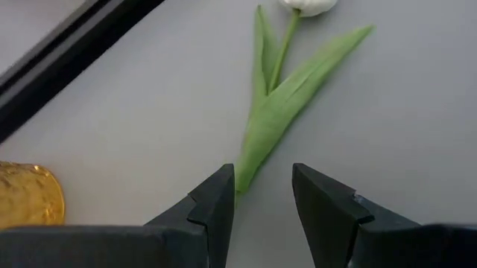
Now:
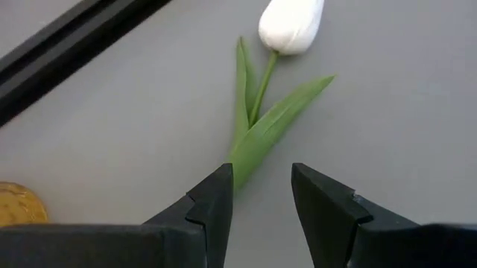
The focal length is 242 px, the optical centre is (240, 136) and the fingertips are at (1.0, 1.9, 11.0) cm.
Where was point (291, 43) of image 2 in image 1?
out of view
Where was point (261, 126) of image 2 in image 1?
[282, 92]
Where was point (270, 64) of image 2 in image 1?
[290, 25]
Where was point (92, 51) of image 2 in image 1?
[106, 40]
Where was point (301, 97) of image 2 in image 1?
[330, 56]
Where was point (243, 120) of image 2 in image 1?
[261, 87]
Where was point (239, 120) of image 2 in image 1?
[257, 88]
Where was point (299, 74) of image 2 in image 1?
[326, 35]
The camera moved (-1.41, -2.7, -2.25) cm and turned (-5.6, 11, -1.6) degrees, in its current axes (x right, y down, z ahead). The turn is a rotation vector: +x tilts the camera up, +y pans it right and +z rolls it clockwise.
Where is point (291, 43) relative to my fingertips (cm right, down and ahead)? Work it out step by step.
Same point in image 1: out of view, so can't triangulate
Estimated depth: about 13.7 cm
Right of the camera = (x - centre x) * depth / focal length = (291 - 240) * 13.7 / 242 = 2.9 cm
Down from the camera = (y - centre y) * depth / focal length = (43 - 136) * 13.7 / 242 = -5.3 cm
Offset = (right, down, depth) - fingertips = (2.9, -5.3, 13.7) - (1.0, 1.9, 11.0) = (1.9, -7.2, 2.7) cm
Between the fingers? no
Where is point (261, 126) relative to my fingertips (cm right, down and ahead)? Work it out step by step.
Same point in image 1: (282, 92)
Lens distortion: small
Corrected for the turn = (282, 92) rotated by (5.6, -11, 1.6) degrees = (237, 68)
Parallax in y = 68 - 126 = -58 px
Pixels from centre = 68 - 136 = -68 px
Depth = (focal length * move down - pixels from centre * move ahead) / parallax = (242 * (-2.7) - (-68) * (-2.25)) / (-58) = (-653.4 - 153) / (-58) = -806.4 / (-58) = 13.9 cm
Right of the camera = (x - centre x) * depth / focal length = (261 - 240) * 13.9 / 242 = 1.2 cm
Down from the camera = (y - centre y) * depth / focal length = (126 - 136) * 13.9 / 242 = -0.6 cm
Offset = (right, down, depth) - fingertips = (1.2, -0.6, 13.9) - (1.0, 1.9, 11.0) = (0.2, -2.5, 2.9) cm
Between the fingers? no
